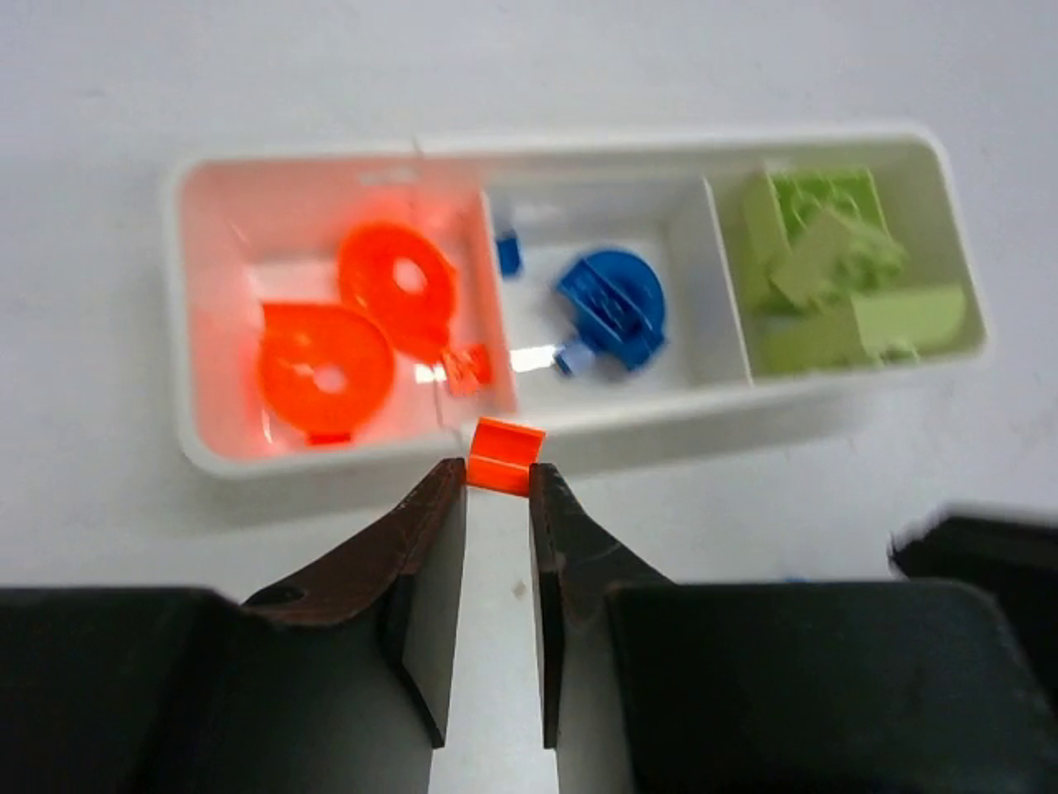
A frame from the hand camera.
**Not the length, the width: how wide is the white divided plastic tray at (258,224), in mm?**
121 millimeters

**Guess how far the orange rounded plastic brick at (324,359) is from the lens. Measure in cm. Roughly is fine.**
23 centimeters

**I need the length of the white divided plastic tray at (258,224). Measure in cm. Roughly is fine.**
27 centimeters

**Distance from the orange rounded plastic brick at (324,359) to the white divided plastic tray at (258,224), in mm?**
52 millimeters

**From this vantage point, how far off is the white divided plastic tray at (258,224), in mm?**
223 millimeters

